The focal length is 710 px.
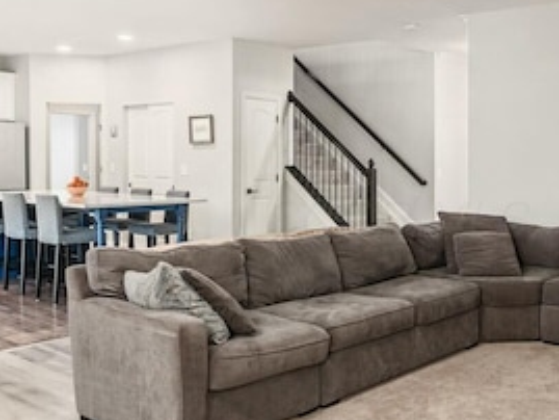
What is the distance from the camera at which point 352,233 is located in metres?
5.07

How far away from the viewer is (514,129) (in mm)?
6100

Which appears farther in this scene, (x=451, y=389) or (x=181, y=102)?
(x=181, y=102)

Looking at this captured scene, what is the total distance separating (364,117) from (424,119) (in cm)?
94

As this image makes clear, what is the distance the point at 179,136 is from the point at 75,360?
5844 mm

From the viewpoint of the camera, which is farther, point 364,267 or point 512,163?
point 512,163

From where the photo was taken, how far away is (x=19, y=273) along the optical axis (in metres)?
7.96

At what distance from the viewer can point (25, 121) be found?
1037 centimetres

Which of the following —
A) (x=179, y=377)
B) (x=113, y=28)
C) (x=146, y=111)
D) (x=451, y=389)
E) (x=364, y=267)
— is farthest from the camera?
(x=146, y=111)

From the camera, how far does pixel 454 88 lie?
883cm

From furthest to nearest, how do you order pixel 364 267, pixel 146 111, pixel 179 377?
1. pixel 146 111
2. pixel 364 267
3. pixel 179 377

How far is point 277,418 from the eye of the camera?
351cm

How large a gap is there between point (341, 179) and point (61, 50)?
4.01 metres

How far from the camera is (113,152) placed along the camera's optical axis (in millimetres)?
10487

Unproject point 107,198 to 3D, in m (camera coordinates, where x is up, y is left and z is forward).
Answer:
(0.11, 1.73, 7.75)

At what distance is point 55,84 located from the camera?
10375mm

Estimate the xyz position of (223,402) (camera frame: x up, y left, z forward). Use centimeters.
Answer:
(-87, 24, 327)

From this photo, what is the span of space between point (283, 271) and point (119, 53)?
21.3 feet

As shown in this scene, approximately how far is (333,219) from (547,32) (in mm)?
3776

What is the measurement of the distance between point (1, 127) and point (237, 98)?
3.53 meters

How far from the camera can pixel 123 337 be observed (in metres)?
3.41

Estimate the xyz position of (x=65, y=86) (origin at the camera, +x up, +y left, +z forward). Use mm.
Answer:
(1696, 2859, 10426)

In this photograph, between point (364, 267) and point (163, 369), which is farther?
point (364, 267)
